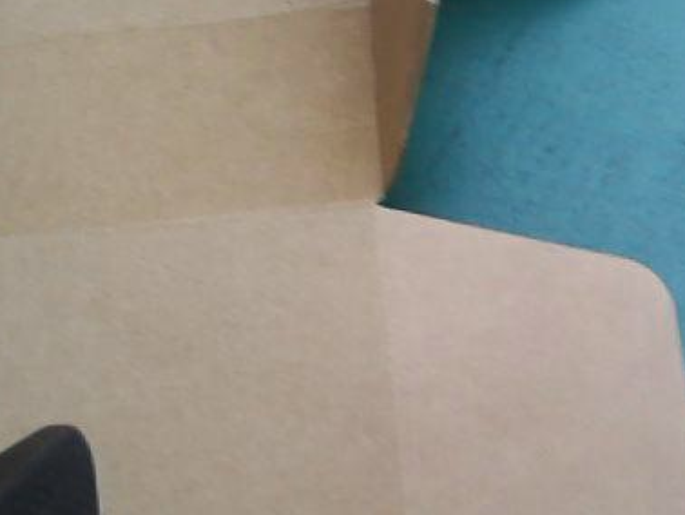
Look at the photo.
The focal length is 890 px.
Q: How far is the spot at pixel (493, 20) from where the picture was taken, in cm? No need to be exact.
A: 36 centimeters
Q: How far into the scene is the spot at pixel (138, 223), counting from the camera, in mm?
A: 361 millimeters
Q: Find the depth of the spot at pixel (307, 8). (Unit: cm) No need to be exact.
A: 37 centimeters
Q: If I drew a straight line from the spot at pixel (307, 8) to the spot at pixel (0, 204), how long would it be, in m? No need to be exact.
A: 0.15 meters
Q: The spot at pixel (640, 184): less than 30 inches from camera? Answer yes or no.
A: Yes
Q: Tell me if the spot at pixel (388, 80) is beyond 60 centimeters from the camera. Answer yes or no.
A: No
